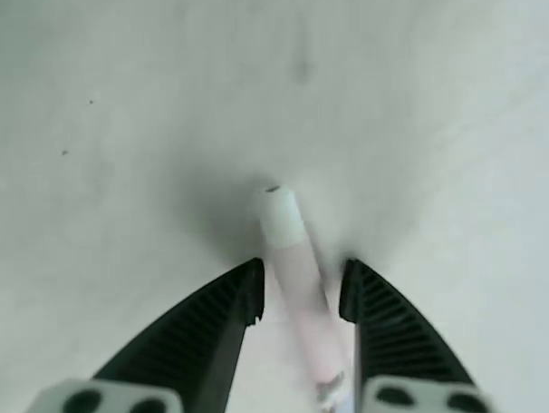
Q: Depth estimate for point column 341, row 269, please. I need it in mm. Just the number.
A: 157
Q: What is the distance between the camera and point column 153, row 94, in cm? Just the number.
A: 13.0
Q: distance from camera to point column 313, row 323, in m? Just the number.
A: 0.159
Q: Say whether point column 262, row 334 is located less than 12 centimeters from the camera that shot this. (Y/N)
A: N
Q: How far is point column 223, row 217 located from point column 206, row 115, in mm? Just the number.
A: 37
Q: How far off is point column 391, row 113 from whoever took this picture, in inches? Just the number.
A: 5.1
